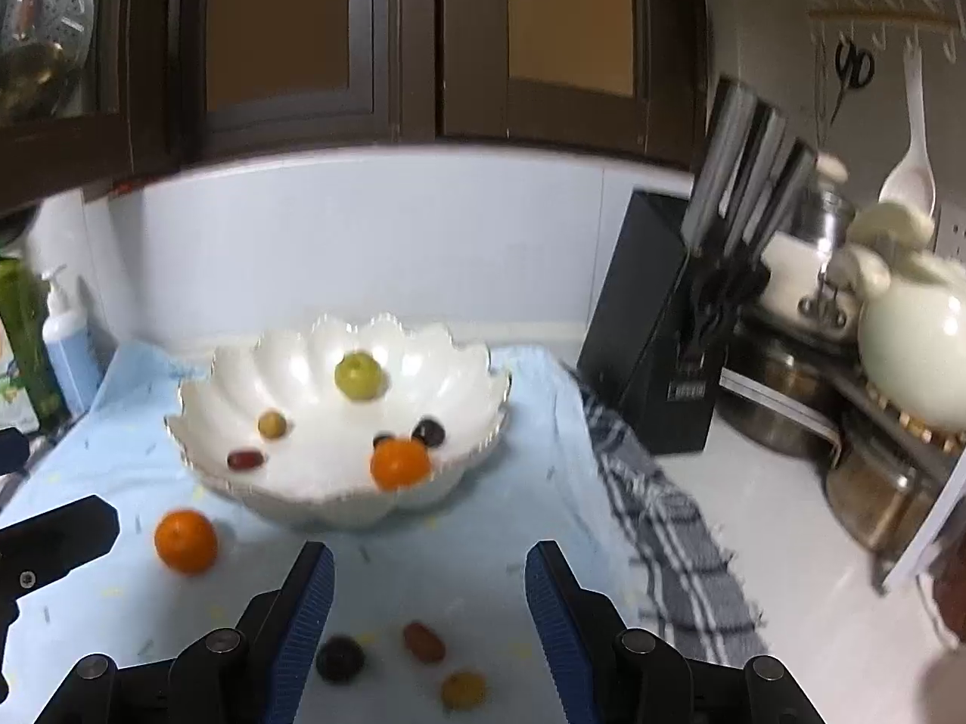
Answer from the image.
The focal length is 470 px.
- If detections are sorted by top-left-origin y in ascending order, which comes first, the black knife block at pixel (658, 329) or the dark grape at pixel (340, 658)?
(A) the dark grape
(B) the black knife block
- (B) the black knife block
- If the frame were rotated by two half-turns, where would the green fruit at pixel (359, 376) sit relative to the black knife block at pixel (658, 329), left or right?
(A) right
(B) left
- (B) left
- With x increasing toward the image's left edge, which of the black knife block at pixel (658, 329) or the green fruit at pixel (359, 376) has the larger x?
(A) the black knife block
(B) the green fruit
- (B) the green fruit
